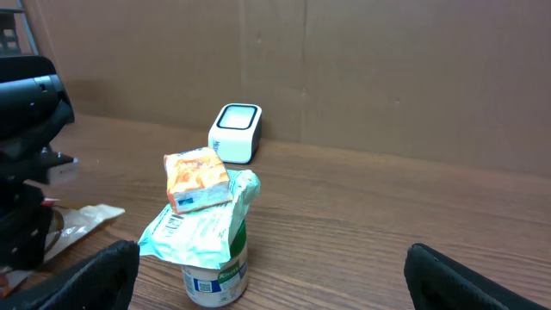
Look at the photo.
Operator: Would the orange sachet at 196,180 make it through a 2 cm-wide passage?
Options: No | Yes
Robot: No
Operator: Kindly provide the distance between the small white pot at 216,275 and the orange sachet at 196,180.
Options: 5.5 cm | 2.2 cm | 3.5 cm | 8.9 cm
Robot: 8.9 cm
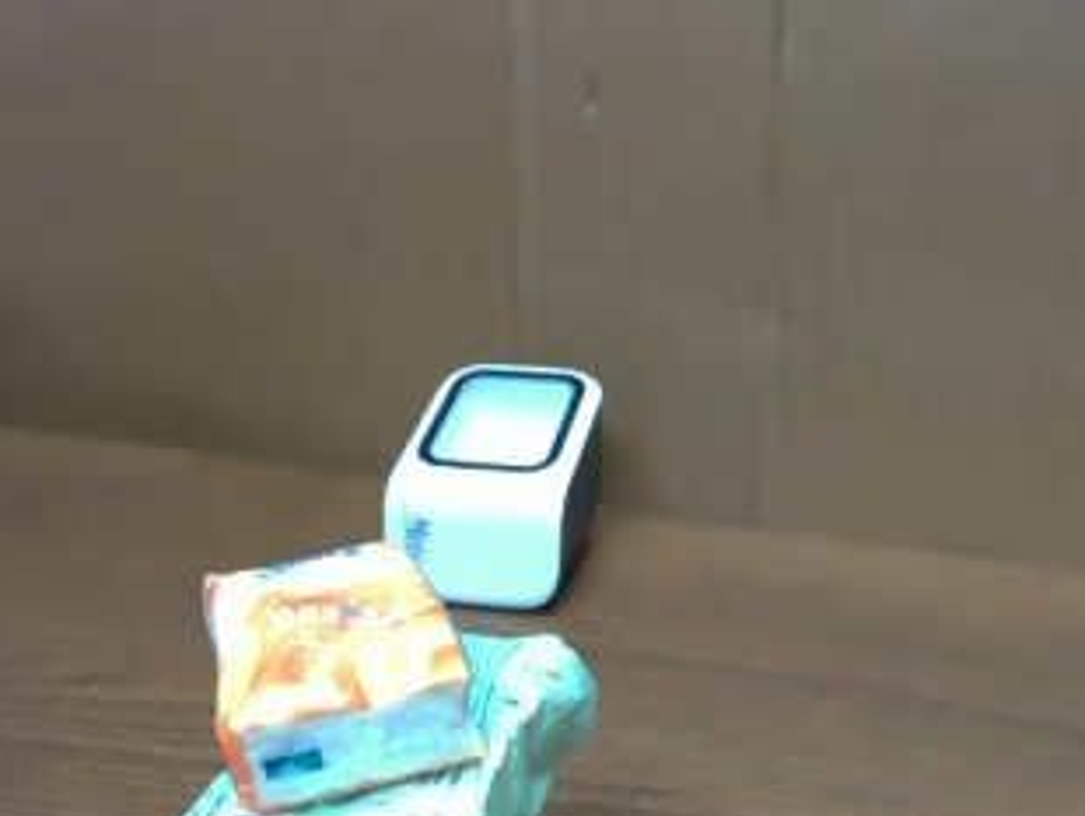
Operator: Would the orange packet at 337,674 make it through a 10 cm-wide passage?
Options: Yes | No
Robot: Yes
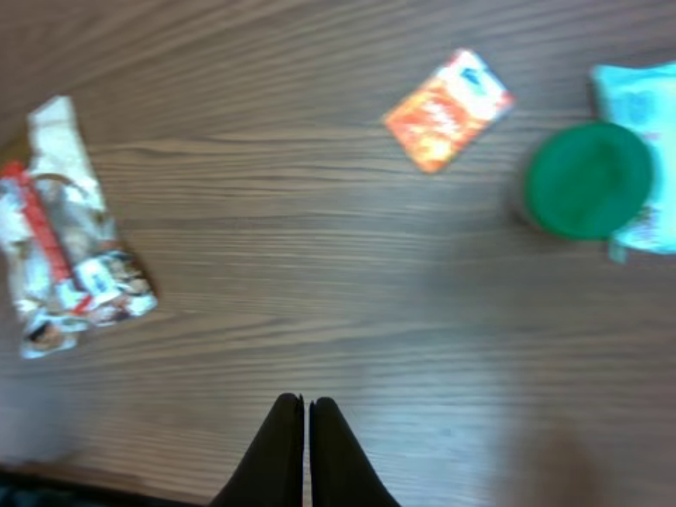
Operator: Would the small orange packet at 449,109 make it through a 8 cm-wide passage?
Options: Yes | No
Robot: Yes
